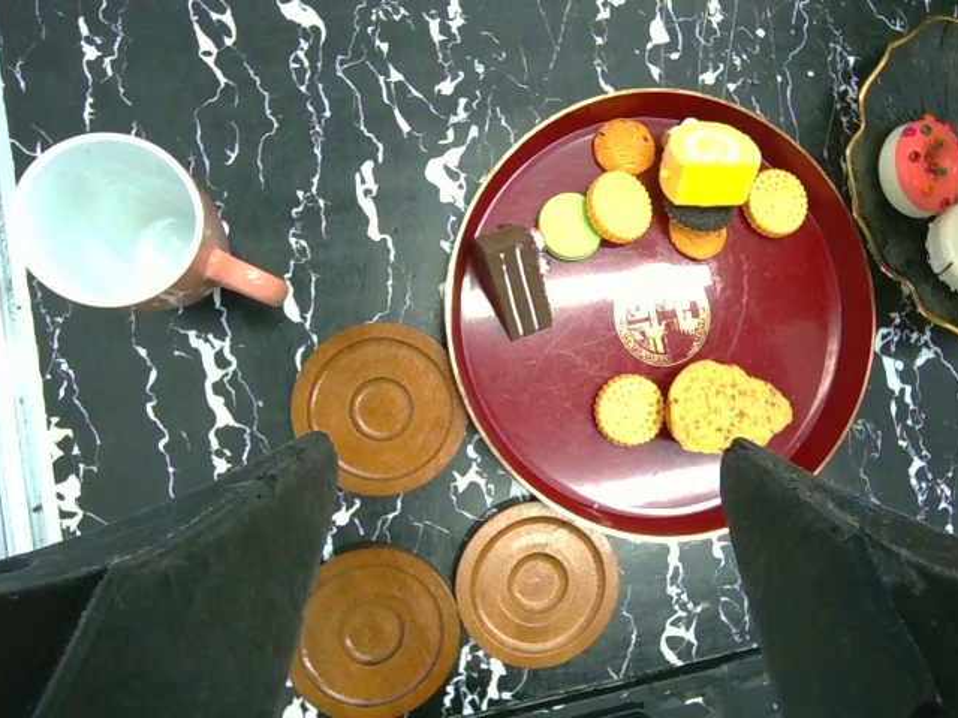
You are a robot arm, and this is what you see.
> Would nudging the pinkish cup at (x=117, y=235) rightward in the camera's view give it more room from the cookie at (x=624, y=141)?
no
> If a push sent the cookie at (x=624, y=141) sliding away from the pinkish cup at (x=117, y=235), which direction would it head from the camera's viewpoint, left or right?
right
